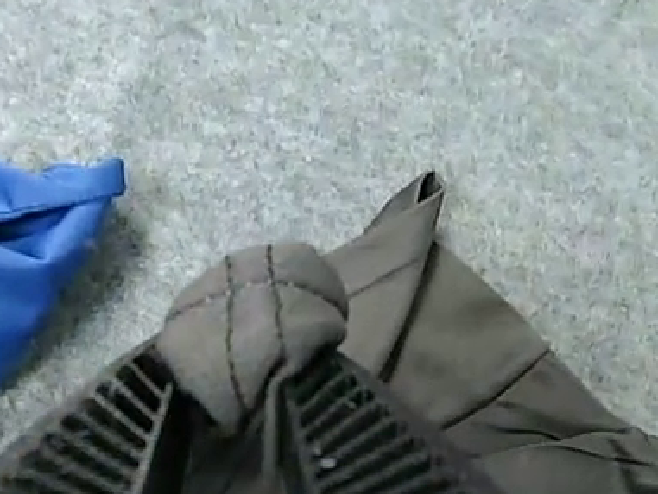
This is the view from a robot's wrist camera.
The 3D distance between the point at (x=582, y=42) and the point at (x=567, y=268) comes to ten centimetres.
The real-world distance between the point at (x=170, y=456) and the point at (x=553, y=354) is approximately twenty-one centimetres.
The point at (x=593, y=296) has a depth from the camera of thirty-one centimetres.
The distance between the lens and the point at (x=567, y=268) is thirty-one centimetres.
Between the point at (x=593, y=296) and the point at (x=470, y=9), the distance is thirteen centimetres.
